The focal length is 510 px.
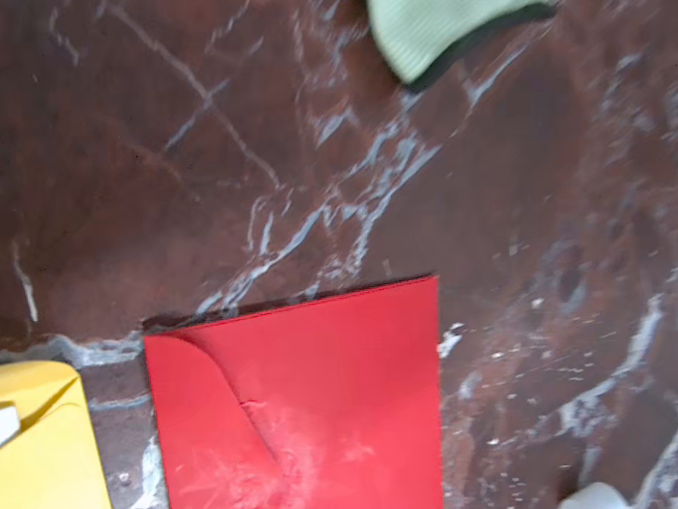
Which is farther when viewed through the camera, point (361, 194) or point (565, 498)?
point (565, 498)

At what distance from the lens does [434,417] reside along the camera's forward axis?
20.6cm

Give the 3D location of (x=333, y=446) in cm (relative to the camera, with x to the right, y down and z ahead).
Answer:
(-0.2, 6.6, 18.2)

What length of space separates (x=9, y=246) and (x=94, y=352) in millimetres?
35

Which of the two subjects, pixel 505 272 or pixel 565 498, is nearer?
pixel 505 272

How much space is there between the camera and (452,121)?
0.651 feet

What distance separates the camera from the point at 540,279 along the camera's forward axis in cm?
23.0

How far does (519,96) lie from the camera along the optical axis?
0.213 meters

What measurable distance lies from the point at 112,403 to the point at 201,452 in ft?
0.102

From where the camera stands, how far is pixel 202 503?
0.160m

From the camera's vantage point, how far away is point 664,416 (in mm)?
289

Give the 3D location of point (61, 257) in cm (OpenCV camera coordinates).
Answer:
(-7.7, 0.1, 14.0)

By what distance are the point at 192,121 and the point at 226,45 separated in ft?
0.077

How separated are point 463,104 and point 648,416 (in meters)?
0.204

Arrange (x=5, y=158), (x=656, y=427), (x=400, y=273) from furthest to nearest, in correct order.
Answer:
(x=656, y=427), (x=400, y=273), (x=5, y=158)

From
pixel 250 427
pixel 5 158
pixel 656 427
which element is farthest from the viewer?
pixel 656 427

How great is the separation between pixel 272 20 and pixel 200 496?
0.467 ft

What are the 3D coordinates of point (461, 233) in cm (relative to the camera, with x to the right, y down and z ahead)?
(4.9, -0.7, 20.6)

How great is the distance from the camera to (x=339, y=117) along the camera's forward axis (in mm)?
176

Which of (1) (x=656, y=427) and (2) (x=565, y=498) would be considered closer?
(2) (x=565, y=498)

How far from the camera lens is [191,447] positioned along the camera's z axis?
15.7 centimetres

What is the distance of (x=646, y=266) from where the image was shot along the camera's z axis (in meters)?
0.266

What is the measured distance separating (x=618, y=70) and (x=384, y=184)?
0.134 metres
